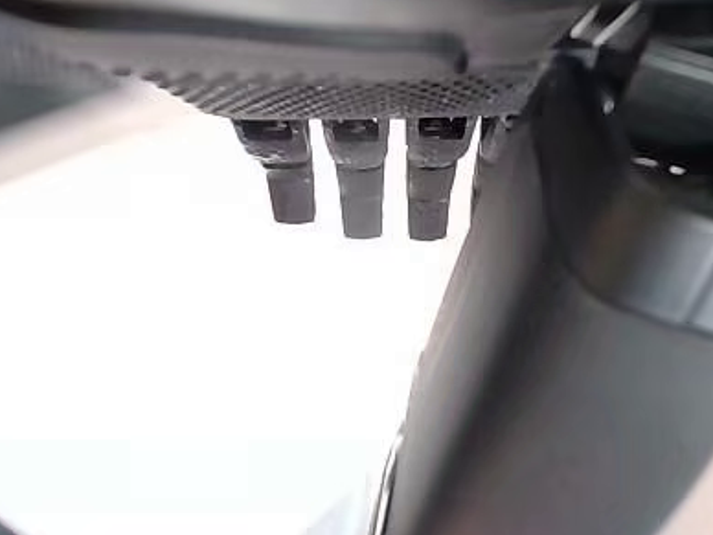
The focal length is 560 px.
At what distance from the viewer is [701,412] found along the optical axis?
5.8 centimetres

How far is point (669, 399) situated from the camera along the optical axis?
0.057 meters

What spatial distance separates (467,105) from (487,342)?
0.038 m

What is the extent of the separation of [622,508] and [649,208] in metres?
0.042

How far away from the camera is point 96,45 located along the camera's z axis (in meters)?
0.062

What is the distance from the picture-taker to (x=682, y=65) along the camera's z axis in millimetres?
51

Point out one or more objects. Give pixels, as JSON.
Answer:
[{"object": "basket", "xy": [89, 383]}]

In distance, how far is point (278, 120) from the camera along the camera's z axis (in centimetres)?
11.2

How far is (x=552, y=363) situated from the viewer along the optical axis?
59 millimetres

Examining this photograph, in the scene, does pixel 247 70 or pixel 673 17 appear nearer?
pixel 673 17

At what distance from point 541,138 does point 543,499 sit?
0.046m

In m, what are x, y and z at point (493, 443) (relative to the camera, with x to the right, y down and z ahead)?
(0.017, 0.022, 0.069)

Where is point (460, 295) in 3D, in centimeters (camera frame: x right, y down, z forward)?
(1.4, 0.4, 7.4)

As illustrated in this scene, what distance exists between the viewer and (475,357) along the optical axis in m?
0.067

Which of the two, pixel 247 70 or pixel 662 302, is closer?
pixel 662 302

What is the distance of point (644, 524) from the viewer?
7.1 centimetres

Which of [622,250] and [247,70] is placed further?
[247,70]
